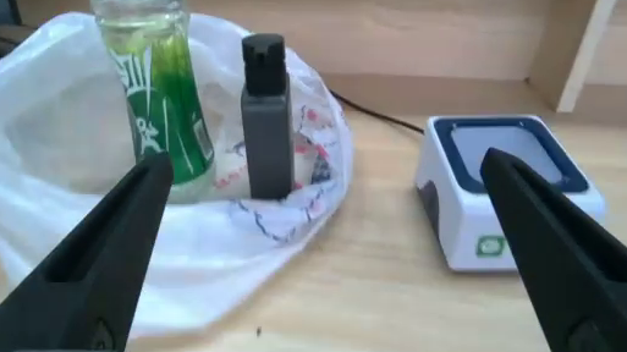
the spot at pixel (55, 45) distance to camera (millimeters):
258
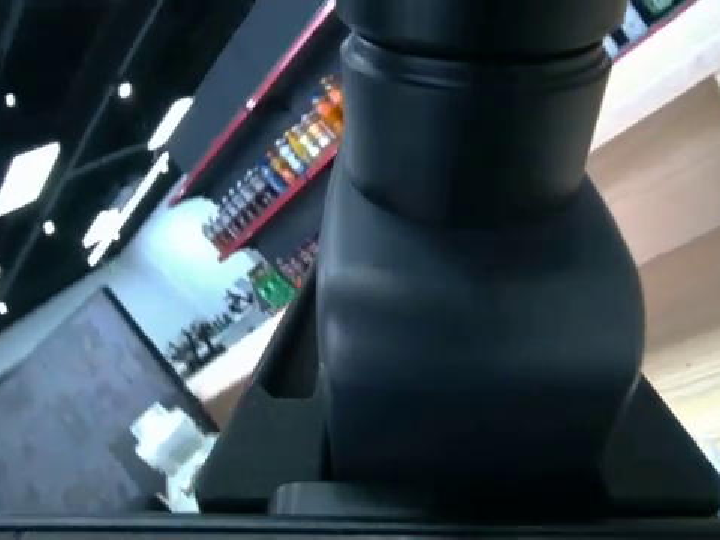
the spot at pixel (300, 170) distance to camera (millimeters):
2244
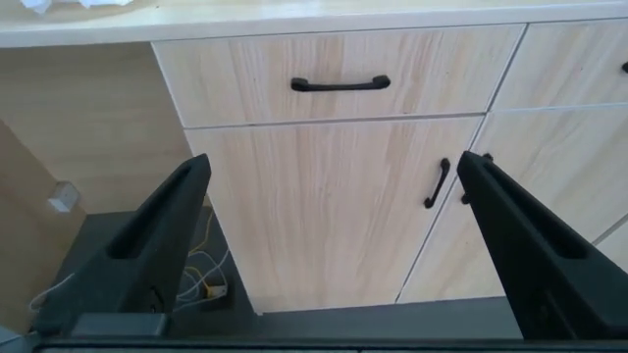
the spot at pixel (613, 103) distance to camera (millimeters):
472
